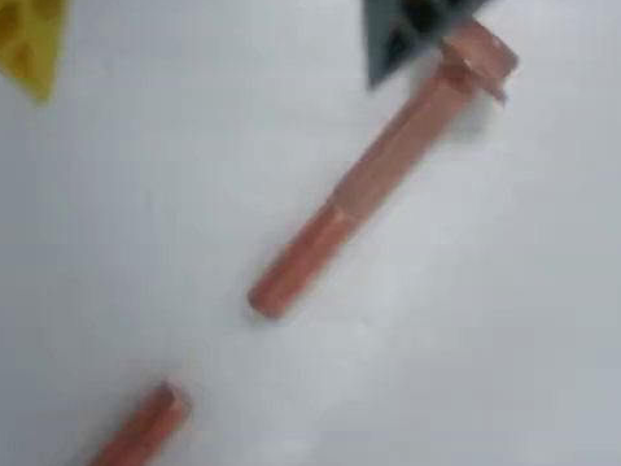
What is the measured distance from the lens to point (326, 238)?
0.841ft

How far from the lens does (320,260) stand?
0.843 feet

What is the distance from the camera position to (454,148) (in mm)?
261

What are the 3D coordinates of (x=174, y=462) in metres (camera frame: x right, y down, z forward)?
(-0.058, 0.098, 0.264)

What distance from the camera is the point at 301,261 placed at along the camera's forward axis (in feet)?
0.841

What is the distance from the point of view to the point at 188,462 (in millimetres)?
263

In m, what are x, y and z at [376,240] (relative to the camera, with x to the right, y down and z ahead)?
(0.029, 0.003, 0.261)

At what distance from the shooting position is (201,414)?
264 millimetres

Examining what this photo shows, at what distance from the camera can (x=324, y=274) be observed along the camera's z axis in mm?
263

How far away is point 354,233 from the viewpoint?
26.0 cm

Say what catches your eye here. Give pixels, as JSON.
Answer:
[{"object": "copper bolt", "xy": [374, 170]}]
